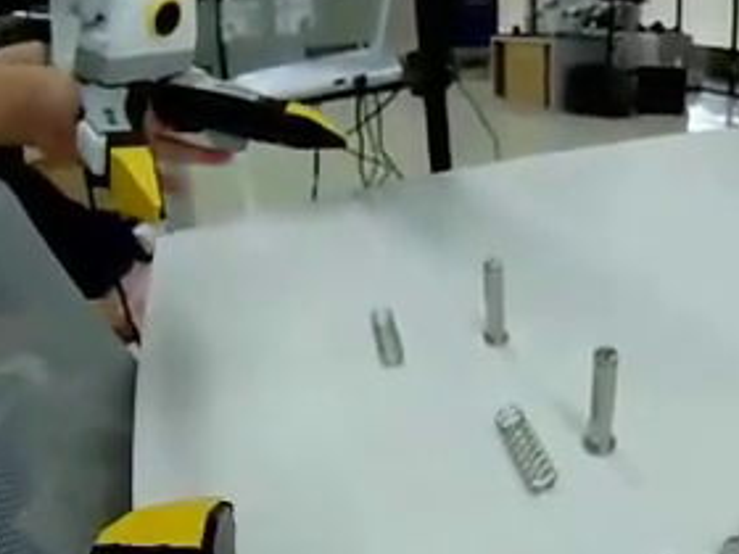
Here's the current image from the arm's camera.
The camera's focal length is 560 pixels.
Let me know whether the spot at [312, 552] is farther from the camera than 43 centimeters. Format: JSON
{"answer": false}

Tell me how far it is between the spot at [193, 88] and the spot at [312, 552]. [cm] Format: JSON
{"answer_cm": 27.7}

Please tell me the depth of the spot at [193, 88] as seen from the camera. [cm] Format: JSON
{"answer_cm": 33.7}

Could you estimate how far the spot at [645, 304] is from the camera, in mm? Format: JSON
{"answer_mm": 373}

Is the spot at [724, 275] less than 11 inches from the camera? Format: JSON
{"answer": false}

